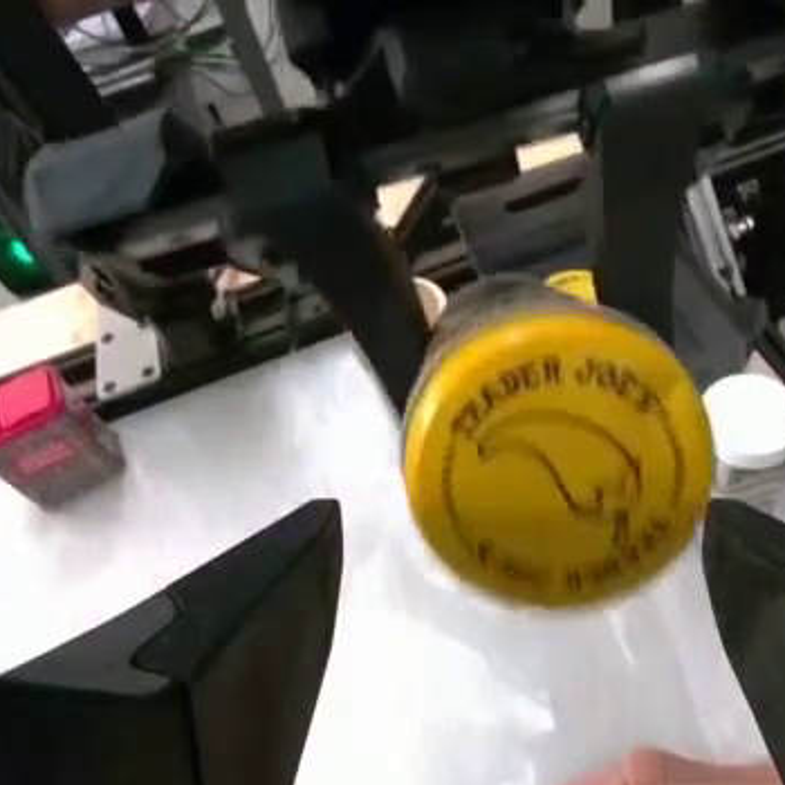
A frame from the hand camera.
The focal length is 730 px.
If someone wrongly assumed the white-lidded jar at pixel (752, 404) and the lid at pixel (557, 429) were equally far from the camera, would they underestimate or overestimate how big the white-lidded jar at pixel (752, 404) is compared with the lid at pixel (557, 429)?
Underestimate.
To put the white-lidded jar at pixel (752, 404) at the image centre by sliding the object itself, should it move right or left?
Left.
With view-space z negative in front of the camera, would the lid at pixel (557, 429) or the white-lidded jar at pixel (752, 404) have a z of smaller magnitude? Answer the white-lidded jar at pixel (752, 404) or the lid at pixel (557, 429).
The lid.
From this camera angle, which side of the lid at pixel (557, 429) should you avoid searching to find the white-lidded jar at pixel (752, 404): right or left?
Left.
